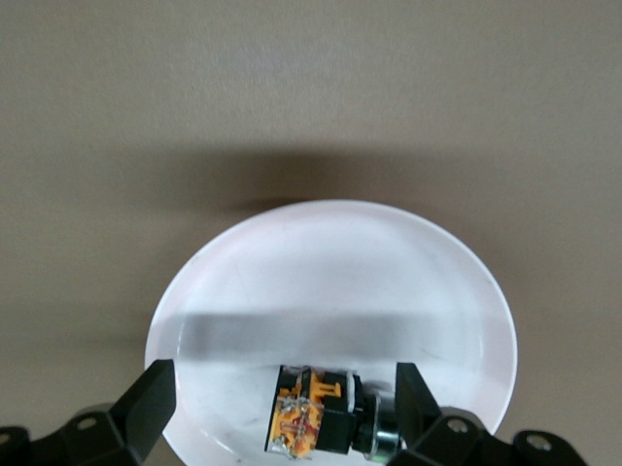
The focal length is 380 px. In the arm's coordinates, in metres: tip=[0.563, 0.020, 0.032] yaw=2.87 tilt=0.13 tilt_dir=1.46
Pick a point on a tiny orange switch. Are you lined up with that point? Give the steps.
Tiny orange switch: at (316, 420)
Going straight down, the gripper lands at: (290, 331)
Gap right in the picture ≈ 0.012 m
Gap up in the picture ≈ -0.033 m
Picture right, in the arm's axes = (cos(yaw), sin(yaw)) = (cos(2.87), sin(2.87)) = (-0.963, 0.268)
Picture up, in the arm's axes = (-sin(yaw), cos(yaw)) = (-0.268, -0.963)
Move = gap right · picture right + gap up · picture up = 0.012 · (-0.963, 0.268) + (-0.033) · (-0.268, -0.963) = (-0.003, 0.035) m
Goal = tip + move = (0.563, 0.020) + (-0.003, 0.035) = (0.560, 0.055) m
Length of the move = √((-0.003)² + 0.035²) = 0.035 m
Lined up (within 0.02 m)? 0.035 ≥ 0.02, so no
